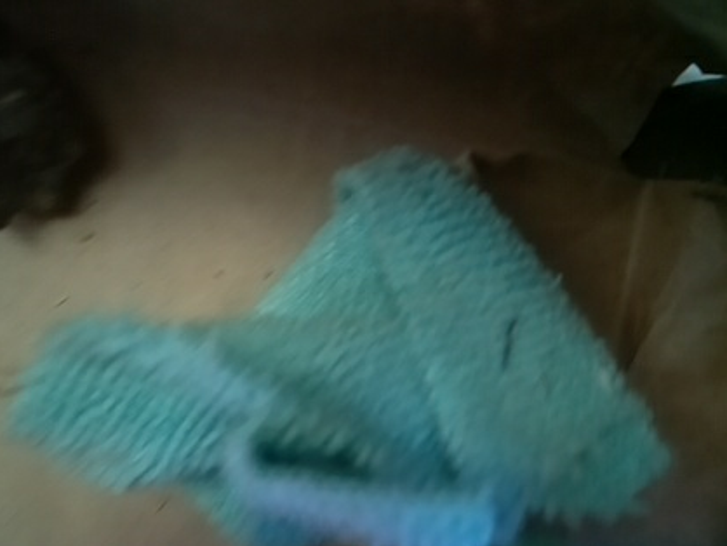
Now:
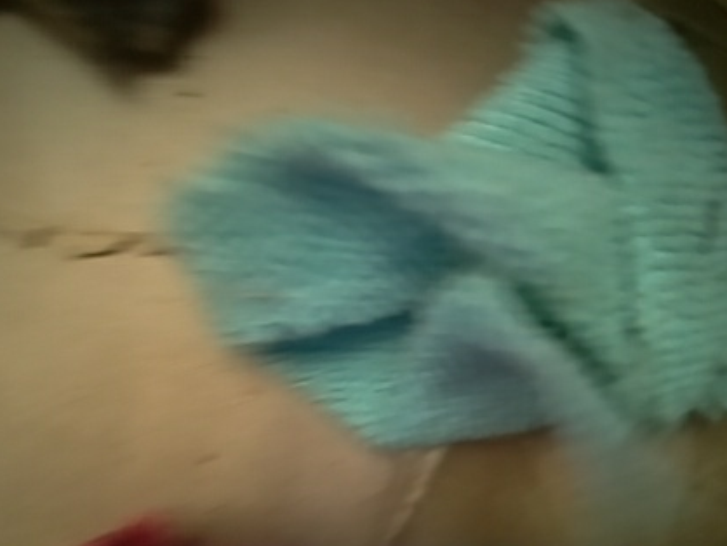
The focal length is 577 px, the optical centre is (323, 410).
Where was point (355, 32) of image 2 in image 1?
[234, 168]
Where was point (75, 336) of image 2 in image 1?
[1, 465]
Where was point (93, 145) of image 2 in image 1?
[1, 291]
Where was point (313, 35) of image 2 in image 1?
[195, 174]
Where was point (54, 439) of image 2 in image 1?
out of view
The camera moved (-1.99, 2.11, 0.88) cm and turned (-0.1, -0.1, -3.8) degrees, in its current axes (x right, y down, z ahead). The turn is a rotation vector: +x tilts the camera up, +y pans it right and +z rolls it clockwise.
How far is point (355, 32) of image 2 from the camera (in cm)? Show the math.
In image 1: (234, 168)
Lens distortion: too large to triangulate
Estimated depth ≈ 10.2 cm
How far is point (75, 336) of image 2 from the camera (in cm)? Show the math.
In image 1: (1, 465)
Lens distortion: small
Without the rotation = (1, 465) rotated by (0.1, 0.1, 3.8) degrees = (-1, 443)
Parallax in y = 443 - 336 = 107 px
Pixels from centre = 443 - 410 = 33 px
Depth = (focal length · move down - pixels from centre · move ahead) / parallax = (577 · 2.11 - 33 · 0.88) / 107 = (1217.47 - 29.04) / 107 = 1188.43 / 107 = 11.1 cm
